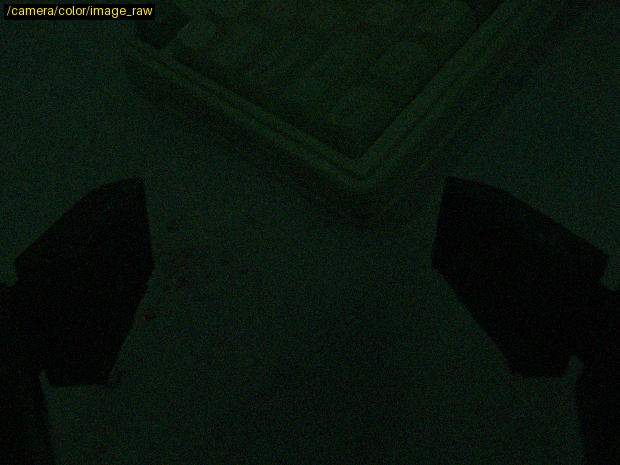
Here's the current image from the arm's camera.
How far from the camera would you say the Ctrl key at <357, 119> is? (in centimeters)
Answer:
13.3cm
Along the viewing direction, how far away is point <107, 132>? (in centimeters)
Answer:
19.7cm
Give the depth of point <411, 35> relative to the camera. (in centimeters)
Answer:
14.8cm
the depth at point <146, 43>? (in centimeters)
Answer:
17.6cm
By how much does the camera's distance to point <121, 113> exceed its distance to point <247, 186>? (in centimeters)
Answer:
3.7cm
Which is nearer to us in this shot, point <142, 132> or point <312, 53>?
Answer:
point <312, 53>
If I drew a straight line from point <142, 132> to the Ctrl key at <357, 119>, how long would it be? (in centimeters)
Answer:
11.2cm
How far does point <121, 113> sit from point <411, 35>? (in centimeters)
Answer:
14.0cm
